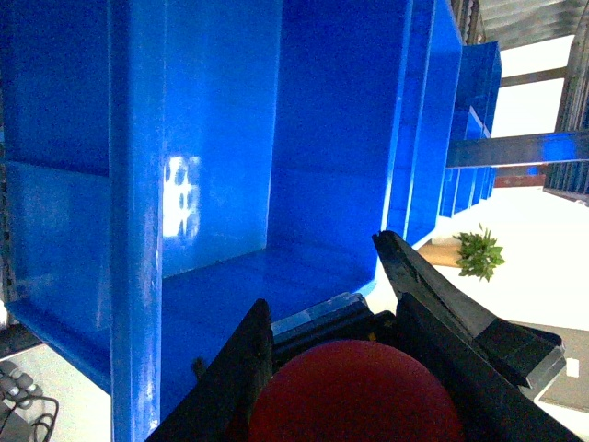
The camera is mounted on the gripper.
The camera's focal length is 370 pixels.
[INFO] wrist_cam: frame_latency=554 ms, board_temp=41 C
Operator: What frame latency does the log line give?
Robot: The log line gives a frame latency of 554 ms.
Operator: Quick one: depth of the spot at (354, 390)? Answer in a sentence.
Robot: Seen from the camera, the spot at (354, 390) lies at a depth of 2.5 inches.
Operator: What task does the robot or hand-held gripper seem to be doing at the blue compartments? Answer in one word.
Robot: Placing
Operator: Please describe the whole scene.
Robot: The view is tilted and shows glossy blue compartments, with a bright reflection on one of the panels. Black gripper parts and a rounded, dark red object are close to the camera at the bottom. A green plant and pale surfaces are in the background on the right, and some cables are at the lower left.
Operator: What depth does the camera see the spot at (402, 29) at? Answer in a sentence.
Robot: The distance from the camera to the spot at (402, 29) is 15.4 inches.
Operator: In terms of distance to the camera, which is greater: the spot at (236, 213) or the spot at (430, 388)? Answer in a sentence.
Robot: Ranking the spot at (236, 213) and the spot at (430, 388) by depth, the farther comes out as the spot at (236, 213).
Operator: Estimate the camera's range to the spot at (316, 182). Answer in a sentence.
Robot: In this image, the depth of the spot at (316, 182) is roughly 18.4 inches.
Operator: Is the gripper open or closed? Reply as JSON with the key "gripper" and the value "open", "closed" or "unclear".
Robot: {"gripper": "unclear"}
